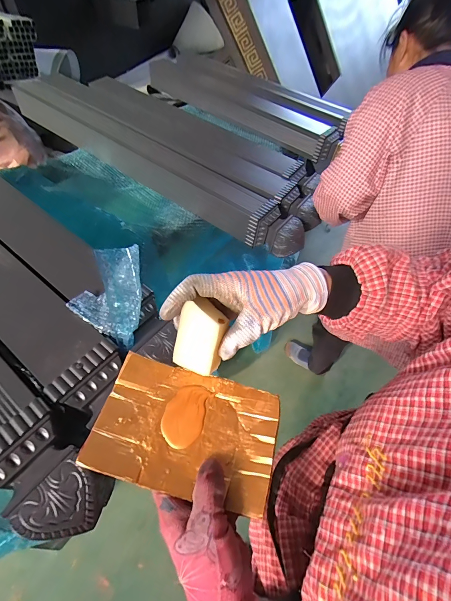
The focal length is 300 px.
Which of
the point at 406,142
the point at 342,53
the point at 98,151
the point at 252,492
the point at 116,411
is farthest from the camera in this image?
the point at 342,53

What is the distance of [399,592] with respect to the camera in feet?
0.49

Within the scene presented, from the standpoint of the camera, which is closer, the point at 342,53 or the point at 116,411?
the point at 116,411

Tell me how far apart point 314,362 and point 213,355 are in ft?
3.55

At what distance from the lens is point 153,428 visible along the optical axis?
11.32 inches

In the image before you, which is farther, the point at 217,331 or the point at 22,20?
the point at 22,20

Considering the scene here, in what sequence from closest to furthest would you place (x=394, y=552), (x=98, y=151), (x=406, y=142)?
1. (x=394, y=552)
2. (x=406, y=142)
3. (x=98, y=151)

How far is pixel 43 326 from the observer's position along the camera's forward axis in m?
0.45

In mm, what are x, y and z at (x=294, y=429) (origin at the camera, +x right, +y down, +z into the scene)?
(294, 549, 1268)

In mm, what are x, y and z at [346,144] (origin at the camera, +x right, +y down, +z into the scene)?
(277, -357, 679)

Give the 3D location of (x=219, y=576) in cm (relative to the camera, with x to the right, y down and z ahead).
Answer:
(-0.4, 19.6, 21.1)

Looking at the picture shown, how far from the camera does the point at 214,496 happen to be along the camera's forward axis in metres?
0.24

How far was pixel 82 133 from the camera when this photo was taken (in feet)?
3.26

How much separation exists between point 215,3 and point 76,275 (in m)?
1.54

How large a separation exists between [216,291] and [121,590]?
1.17 m

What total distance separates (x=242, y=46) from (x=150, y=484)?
1.88m

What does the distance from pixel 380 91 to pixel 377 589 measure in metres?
0.80

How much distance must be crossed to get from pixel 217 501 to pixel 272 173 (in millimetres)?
903

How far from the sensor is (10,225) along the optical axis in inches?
25.61

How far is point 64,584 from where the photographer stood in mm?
907

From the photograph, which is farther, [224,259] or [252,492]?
[224,259]

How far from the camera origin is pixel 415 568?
14.7 centimetres

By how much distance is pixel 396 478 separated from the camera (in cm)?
21.1
